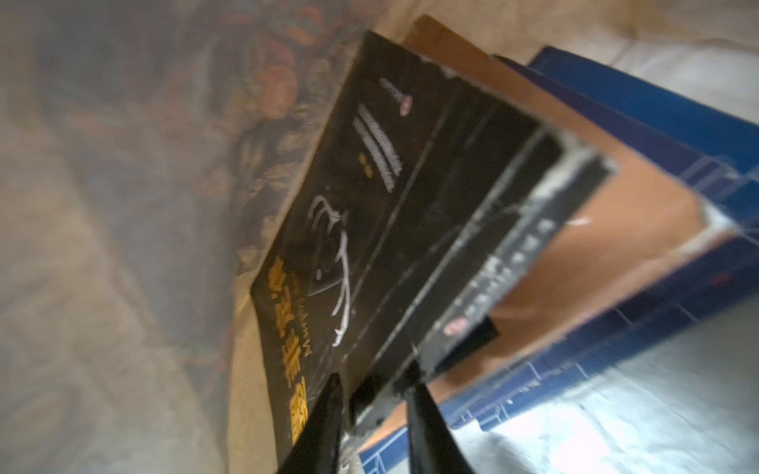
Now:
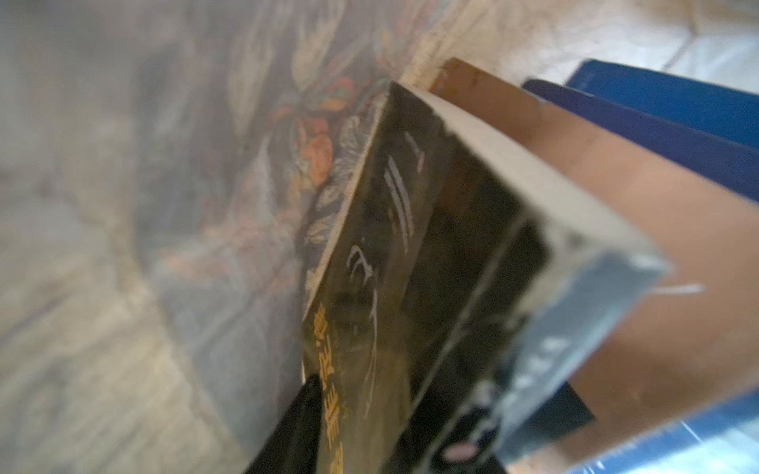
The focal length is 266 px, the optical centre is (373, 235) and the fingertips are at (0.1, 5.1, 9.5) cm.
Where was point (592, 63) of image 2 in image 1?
[551, 50]
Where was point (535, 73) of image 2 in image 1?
[501, 52]
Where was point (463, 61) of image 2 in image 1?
[433, 19]
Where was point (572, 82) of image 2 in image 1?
[532, 64]
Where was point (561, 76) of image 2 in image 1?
[523, 58]
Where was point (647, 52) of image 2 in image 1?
[597, 49]
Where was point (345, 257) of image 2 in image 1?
[306, 209]
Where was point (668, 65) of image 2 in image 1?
[612, 62]
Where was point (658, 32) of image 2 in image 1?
[606, 32]
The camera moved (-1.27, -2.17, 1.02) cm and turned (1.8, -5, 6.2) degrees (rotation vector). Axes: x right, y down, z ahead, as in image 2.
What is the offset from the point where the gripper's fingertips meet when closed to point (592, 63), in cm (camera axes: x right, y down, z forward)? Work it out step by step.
Same point in image 1: (551, 50)
Lens distortion: small
With the camera's turn undone = (551, 50) rotated by (-1.8, 5, -6.2) degrees = (560, 31)
Shift in x = 560 - 592 = -32 px
Pixels from centre = 560 - 373 = 187 px
Depth = (focal length * move right - pixels from centre * move ahead) / shift = (266 * (-1.27) - 187 * 1.02) / (-32) = (-337.82 - 190.74) / (-32) = -528.56 / (-32) = 16.5 cm
Right of the camera: about 13.6 cm
Down from the camera: about -10.0 cm
Offset = (right, down, depth) - fingertips = (13.6, -10.0, 16.5) - (0.1, 5.1, 9.5) = (13.5, -15.1, 7.0) cm
If I closed now, would that point be between the fingertips? no
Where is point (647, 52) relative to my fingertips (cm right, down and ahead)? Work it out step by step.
Same point in image 1: (597, 49)
Lens distortion: small
With the camera's turn undone = (597, 49) rotated by (-1.8, 5, -6.2) degrees = (611, 22)
Shift in x = 611 - 647 = -36 px
Pixels from centre = 611 - 373 = 238 px
Depth = (focal length * move right - pixels from centre * move ahead) / shift = (266 * (-1.27) - 238 * 1.02) / (-36) = (-337.82 - 242.76) / (-36) = -580.58 / (-36) = 16.1 cm
Right of the camera: about 16.6 cm
Down from the camera: about -10.3 cm
Offset = (right, down, depth) - fingertips = (16.6, -10.3, 16.1) - (0.1, 5.1, 9.5) = (16.5, -15.4, 6.6) cm
If I closed now, would that point be between the fingertips? no
